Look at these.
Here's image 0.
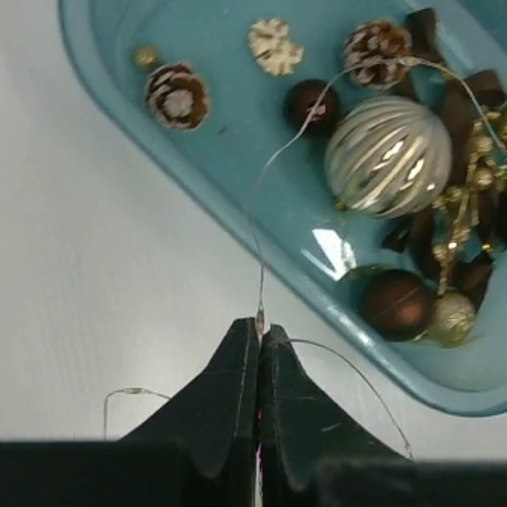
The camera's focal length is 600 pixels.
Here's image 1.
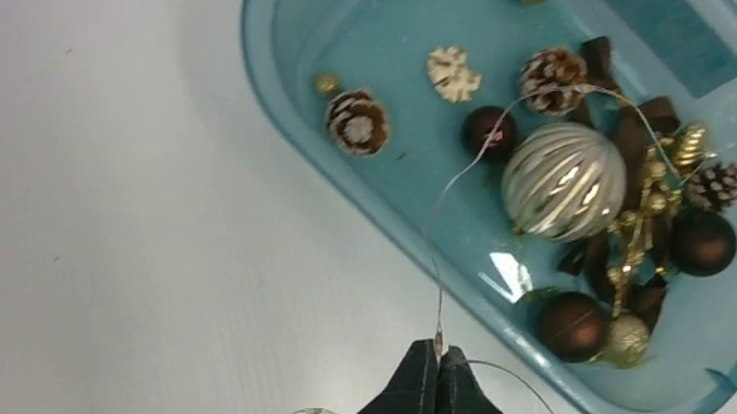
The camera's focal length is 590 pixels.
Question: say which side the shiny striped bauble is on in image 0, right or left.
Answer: right

